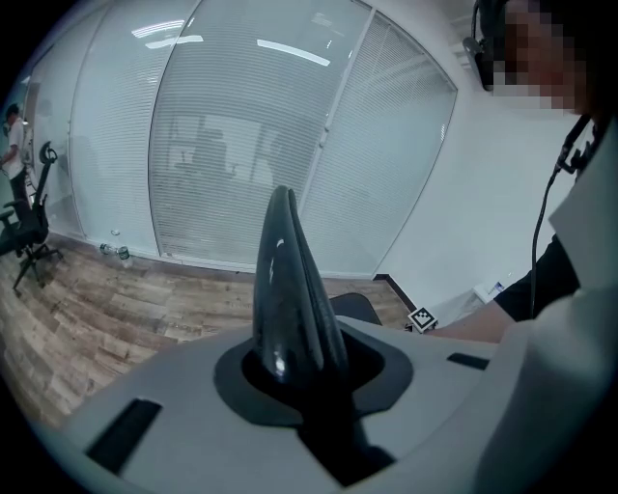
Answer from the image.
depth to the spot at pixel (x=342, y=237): 130.7 cm
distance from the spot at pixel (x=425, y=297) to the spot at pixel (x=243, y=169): 206.7 cm
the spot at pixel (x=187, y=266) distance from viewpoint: 103.8 cm
